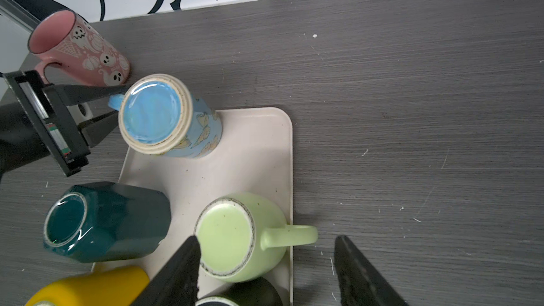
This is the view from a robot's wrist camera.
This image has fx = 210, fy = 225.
### From the camera's viewpoint, would 'go right of the light green mug at (x=244, y=233)' be a good hint for finding the pink ghost mug at (x=64, y=41)?
No.

### If the image were wrongly displayed as its mirror image, which way would one look from the light green mug at (x=244, y=233) to find the pink ghost mug at (x=64, y=41), left or right?
Right.

